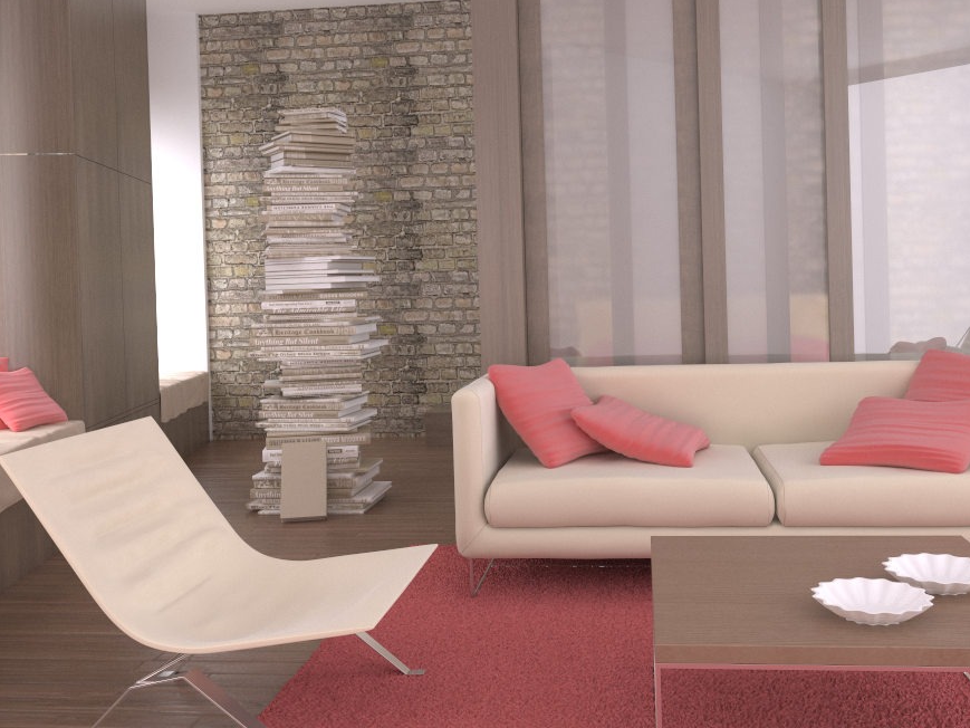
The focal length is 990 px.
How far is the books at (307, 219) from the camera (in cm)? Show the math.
Edge pixels: (258, 218), (345, 221)
Actual span ≈ 46.1 cm
Apparent span = √((345 - 258)² + (221 - 218)²) = 87 px
Depth = focal length × actual span / apparent span = 990 × 46.1 / 87 = 524.6 cm
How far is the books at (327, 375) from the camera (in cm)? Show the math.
Edge pixels: (281, 376), (362, 373)
Actual span ≈ 43.2 cm
Apparent span = √((362 - 281)² + (376 - 373)²) = 81 px
Depth = focal length × actual span / apparent span = 990 × 43.2 / 81 = 528.0 cm
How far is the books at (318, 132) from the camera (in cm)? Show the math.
Edge pixels: (290, 132), (347, 133)
Actual span ≈ 30.1 cm
Apparent span = √((347 - 290)² + (133 - 132)²) = 57 px
Depth = focal length × actual span / apparent span = 990 × 30.1 / 57 = 522.8 cm
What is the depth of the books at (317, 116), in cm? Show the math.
Edge pixels: (281, 112), (346, 119)
Actual span ≈ 35.0 cm
Apparent span = √((346 - 281)² + (119 - 112)²) = 65 px
Depth = focal length × actual span / apparent span = 990 × 35.0 / 65 = 533.1 cm
